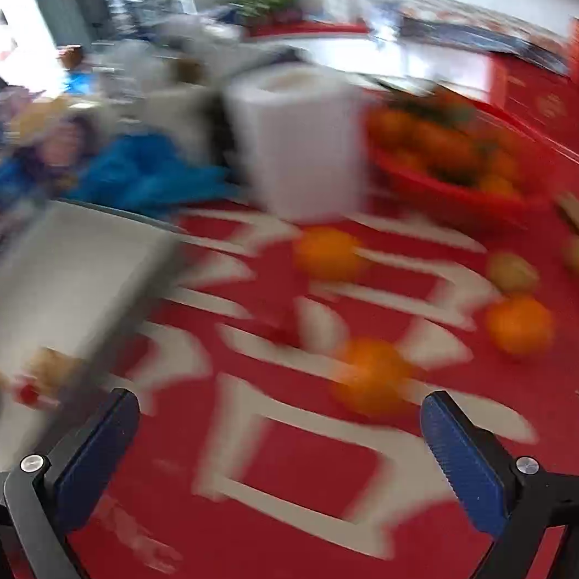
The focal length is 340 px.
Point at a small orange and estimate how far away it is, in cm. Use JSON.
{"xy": [324, 252], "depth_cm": 19.2}
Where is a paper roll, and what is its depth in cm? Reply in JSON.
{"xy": [294, 115], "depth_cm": 18.2}
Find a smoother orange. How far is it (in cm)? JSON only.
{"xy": [520, 324], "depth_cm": 14.1}
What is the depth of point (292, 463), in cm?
15.3
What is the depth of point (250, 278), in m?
0.23
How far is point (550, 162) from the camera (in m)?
0.19
